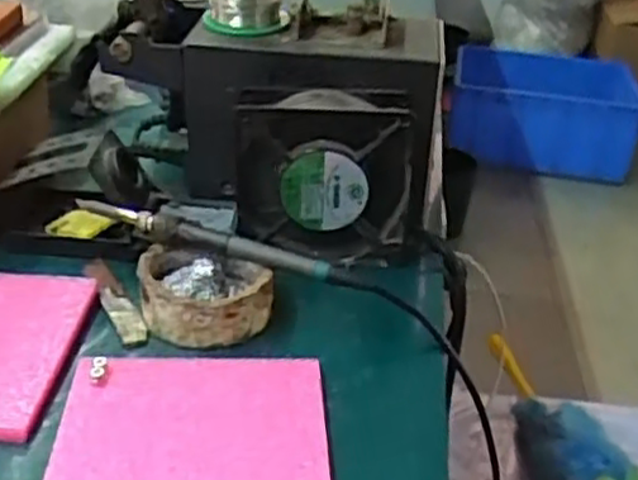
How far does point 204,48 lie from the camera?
625 mm

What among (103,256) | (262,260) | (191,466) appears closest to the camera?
(191,466)

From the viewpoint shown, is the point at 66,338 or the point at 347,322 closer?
the point at 66,338

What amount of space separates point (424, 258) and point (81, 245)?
9.91 inches

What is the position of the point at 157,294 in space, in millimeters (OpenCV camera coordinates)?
(-100, 34, 526)

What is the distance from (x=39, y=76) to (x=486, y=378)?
71.5 cm

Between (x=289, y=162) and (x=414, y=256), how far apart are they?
12.7 cm

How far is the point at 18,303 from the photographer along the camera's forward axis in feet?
1.786

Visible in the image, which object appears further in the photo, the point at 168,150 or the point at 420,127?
the point at 168,150

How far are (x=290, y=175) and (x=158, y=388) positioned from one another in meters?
0.180

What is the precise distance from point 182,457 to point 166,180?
351 mm

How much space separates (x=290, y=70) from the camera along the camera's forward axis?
617 millimetres

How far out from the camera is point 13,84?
65.5cm

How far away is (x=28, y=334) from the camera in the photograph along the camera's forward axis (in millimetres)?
512

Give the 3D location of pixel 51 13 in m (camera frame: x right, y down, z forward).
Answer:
(-0.251, -0.212, 0.798)

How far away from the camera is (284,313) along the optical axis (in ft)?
1.873

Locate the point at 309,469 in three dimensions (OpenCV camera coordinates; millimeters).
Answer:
(-5, 115, 427)

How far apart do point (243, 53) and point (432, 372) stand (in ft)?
0.888

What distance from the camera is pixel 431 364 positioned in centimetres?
53.7

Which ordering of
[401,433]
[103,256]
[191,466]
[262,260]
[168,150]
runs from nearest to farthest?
[191,466] → [401,433] → [262,260] → [103,256] → [168,150]

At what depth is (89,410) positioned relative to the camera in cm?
45.8

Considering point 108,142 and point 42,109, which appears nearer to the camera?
point 108,142

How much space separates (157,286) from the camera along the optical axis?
531mm
